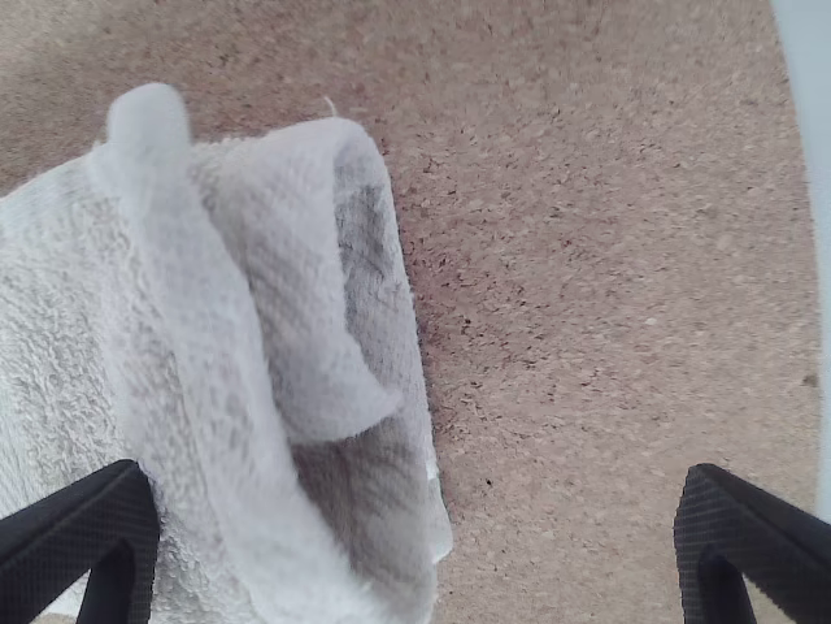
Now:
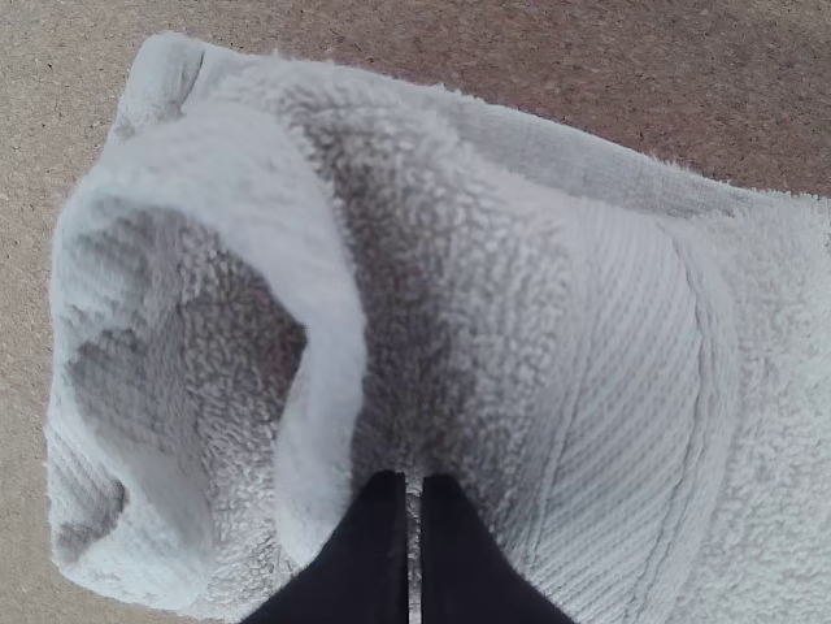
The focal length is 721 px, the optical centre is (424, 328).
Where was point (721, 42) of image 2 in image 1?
out of view
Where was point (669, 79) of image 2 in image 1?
out of view
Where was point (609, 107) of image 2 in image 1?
out of view
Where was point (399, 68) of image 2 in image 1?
out of view
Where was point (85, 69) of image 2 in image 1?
out of view
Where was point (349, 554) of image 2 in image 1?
on the gripper
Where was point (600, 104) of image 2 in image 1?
out of view
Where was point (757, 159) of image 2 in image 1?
out of view
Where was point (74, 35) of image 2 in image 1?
out of view
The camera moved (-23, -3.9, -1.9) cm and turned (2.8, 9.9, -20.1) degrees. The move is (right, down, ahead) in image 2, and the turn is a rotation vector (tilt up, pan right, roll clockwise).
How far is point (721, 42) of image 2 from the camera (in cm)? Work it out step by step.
In image 1: out of view, so can't triangulate
Depth by eye ≈ 12.8 cm
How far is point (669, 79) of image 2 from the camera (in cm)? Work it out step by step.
In image 1: out of view, so can't triangulate
Depth by eye ≈ 13.0 cm
